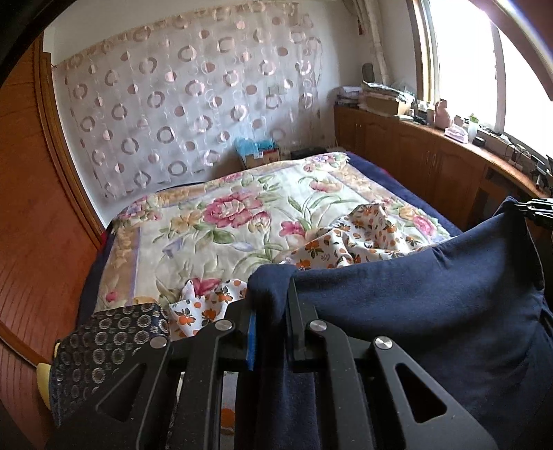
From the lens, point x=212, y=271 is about 0.632m away.
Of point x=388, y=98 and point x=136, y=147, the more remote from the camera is point x=136, y=147.
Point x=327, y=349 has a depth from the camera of 0.065m.
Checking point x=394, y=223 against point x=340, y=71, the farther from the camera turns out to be point x=340, y=71.
